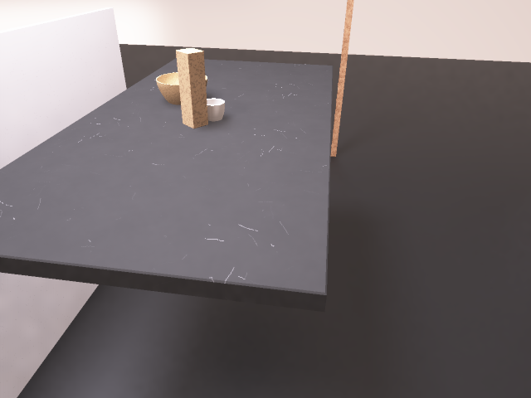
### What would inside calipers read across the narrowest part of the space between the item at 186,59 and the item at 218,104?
0.8 cm

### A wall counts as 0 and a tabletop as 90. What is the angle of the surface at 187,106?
0 degrees

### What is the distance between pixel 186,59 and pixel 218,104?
12.5 cm

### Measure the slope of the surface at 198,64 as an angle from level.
90 degrees

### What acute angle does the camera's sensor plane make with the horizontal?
59 degrees

